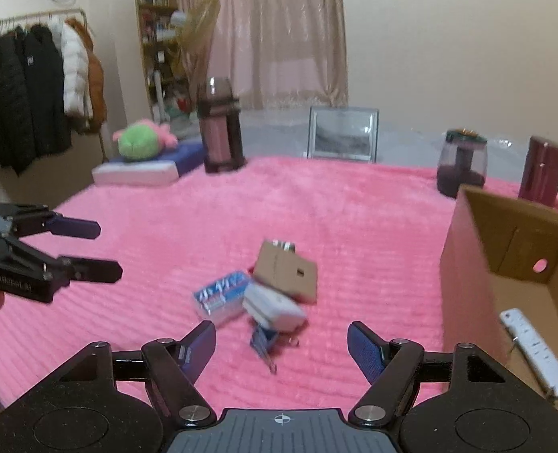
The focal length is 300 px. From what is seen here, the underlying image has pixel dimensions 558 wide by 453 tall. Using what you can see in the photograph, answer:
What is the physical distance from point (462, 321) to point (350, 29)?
1.357 metres

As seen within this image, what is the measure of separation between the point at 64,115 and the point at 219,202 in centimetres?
97.8

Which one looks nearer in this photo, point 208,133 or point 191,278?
point 191,278

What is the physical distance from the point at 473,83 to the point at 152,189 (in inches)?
54.85

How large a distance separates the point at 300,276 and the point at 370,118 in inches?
25.06

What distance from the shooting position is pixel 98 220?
0.665 metres

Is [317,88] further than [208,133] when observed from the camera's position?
Yes

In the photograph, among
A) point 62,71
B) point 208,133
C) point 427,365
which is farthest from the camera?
point 62,71

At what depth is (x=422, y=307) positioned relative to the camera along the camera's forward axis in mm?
338

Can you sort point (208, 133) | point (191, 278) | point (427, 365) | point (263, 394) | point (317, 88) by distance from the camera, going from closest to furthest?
point (427, 365)
point (263, 394)
point (191, 278)
point (208, 133)
point (317, 88)

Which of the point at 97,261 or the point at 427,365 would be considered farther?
the point at 97,261

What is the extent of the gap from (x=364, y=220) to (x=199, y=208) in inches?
14.19

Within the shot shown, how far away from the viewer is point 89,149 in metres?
1.569

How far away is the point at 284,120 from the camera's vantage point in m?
1.614

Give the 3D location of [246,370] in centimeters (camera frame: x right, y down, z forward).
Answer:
(-3.5, 15.1, 29.1)

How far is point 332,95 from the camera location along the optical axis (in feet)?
6.396

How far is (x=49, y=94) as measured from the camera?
3.034ft

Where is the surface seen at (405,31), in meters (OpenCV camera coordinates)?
(0.560, -0.901, 1.061)

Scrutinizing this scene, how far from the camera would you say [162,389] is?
6.1 cm

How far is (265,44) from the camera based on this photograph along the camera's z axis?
6.356ft

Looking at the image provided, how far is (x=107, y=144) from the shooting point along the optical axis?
5.493ft

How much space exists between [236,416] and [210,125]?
2.764ft

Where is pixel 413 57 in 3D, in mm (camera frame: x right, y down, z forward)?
(602, -786, 1111)
